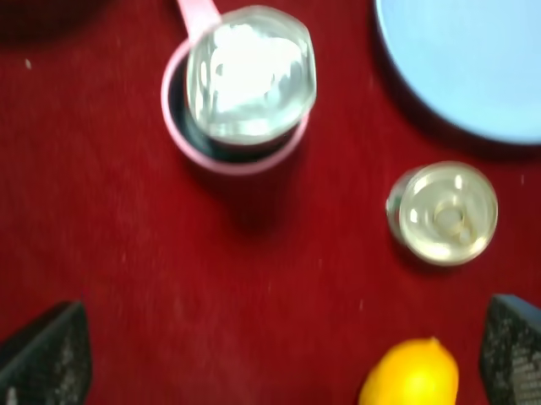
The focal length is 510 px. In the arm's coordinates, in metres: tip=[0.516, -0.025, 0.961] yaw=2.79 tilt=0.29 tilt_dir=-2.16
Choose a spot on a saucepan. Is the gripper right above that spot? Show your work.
Saucepan: at (179, 126)
Going straight down, the gripper lands at: (250, 213)
Gap right in the image ≈ -0.043 m
Gap up in the image ≈ 0.058 m
Image right, in the arm's axes = (cos(yaw), sin(yaw)) = (cos(2.79), sin(2.79)) = (-0.939, 0.344)
Image up, in the arm's axes = (-sin(yaw), cos(yaw)) = (-0.344, -0.939)
Move = gap right · image right + gap up · image up = -0.043 · (-0.939, 0.344) + 0.058 · (-0.344, -0.939) = (0.020, -0.069) m
Goal = tip + move = (0.516, -0.025) + (0.020, -0.069) = (0.536, -0.094) m
Distance to move = √(0.020² + (-0.069)²) = 0.072 m
Lined up (within 0.02 m)? 0.072 ≥ 0.02, so no
